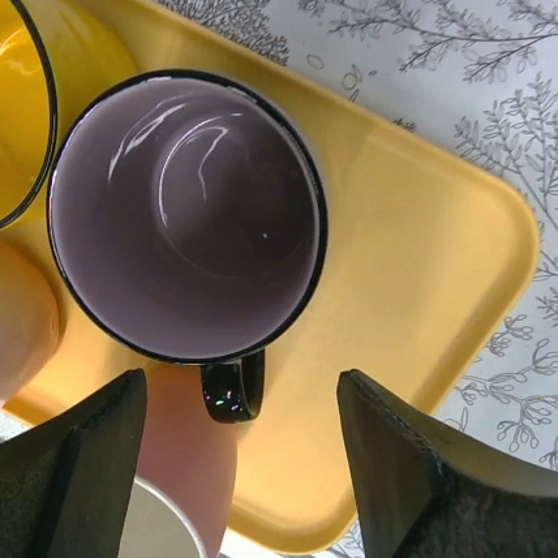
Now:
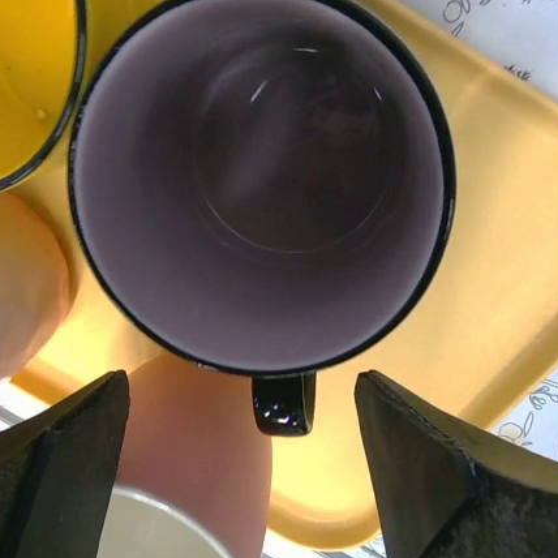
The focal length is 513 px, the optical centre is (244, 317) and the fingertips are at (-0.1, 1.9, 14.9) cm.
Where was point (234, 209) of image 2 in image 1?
[190, 245]
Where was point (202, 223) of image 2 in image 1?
[163, 256]
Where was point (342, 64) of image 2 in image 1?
[262, 126]
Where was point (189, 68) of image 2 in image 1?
[142, 135]
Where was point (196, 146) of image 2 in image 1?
[152, 192]
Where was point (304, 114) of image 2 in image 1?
[239, 166]
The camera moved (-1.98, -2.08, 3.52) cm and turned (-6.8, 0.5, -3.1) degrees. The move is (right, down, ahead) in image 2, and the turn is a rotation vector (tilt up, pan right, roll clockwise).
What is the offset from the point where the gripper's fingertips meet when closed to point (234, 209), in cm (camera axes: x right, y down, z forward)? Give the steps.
In image 1: (190, 245)
Lens distortion: small
Corrected for the turn = (190, 245) rotated by (6.8, -0.5, 3.1) degrees = (190, 178)
Disparity in x = 190 - 234 = -44 px
Pixels from centre = 190 - 244 = -54 px
Depth = (focal length * move right - pixels from centre * move ahead) / disparity = (513 * (-1.98) - (-54) * 3.52) / (-44) = (-1015.74 - (-190.08)) / (-44) = -825.66 / (-44) = 18.8 cm
Right of the camera = (x - centre x) * depth / focal length = (234 - 244) * 18.8 / 513 = -0.4 cm
Down from the camera = (y - centre y) * depth / focal length = (209 - 317) * 18.8 / 513 = -4.0 cm
Offset = (right, down, depth) - fingertips = (-0.4, -4.0, 18.8) - (-0.1, 1.9, 14.9) = (-0.3, -5.9, 3.9) cm
Would the fingertips close on that exact spot? no
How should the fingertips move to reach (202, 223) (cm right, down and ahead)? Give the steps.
In image 1: (163, 256)
Lens distortion: small
Corrected for the turn = (163, 256) rotated by (6.8, -0.5, 3.1) degrees = (162, 188)
Disparity in x = 162 - 202 = -40 px
Pixels from centre = 162 - 244 = -82 px
Depth = (focal length * move right - pixels from centre * move ahead) / disparity = (513 * (-1.98) - (-82) * 3.52) / (-40) = (-1015.74 - (-288.64)) / (-40) = -727.1 / (-40) = 18.2 cm
Right of the camera = (x - centre x) * depth / focal length = (202 - 244) * 18.2 / 513 = -1.5 cm
Down from the camera = (y - centre y) * depth / focal length = (223 - 317) * 18.2 / 513 = -3.3 cm
Offset = (right, down, depth) - fingertips = (-1.5, -3.3, 18.2) - (-0.1, 1.9, 14.9) = (-1.4, -5.2, 3.3) cm
Would the fingertips close on that exact spot? no
